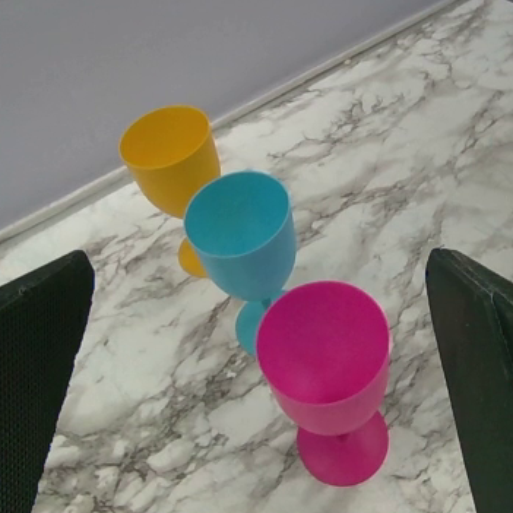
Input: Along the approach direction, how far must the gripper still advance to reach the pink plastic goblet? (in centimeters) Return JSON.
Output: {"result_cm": 9.7}
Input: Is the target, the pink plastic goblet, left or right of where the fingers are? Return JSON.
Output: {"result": "right"}
